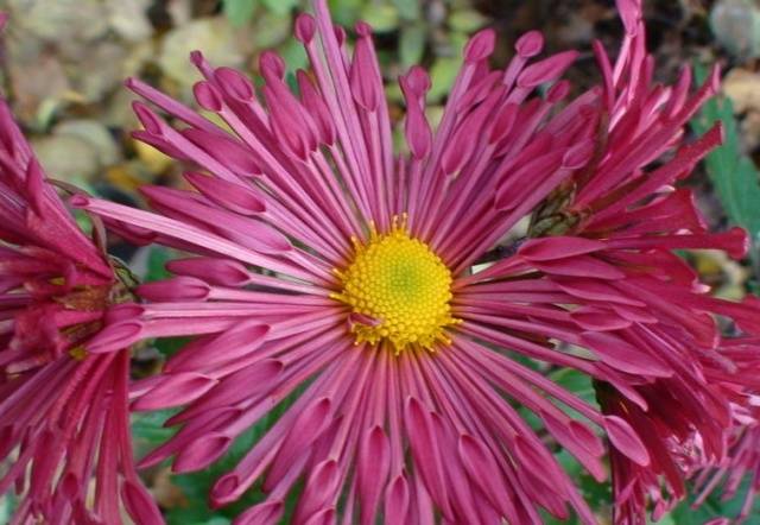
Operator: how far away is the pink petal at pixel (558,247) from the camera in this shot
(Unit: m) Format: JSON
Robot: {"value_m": 0.223}
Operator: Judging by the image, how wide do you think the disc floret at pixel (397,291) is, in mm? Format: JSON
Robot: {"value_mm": 17}
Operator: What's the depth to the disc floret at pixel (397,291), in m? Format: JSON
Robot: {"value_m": 0.244}
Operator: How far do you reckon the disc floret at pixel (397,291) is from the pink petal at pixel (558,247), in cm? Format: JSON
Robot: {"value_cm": 3.2}
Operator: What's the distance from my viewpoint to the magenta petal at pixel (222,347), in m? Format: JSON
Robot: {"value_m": 0.215}
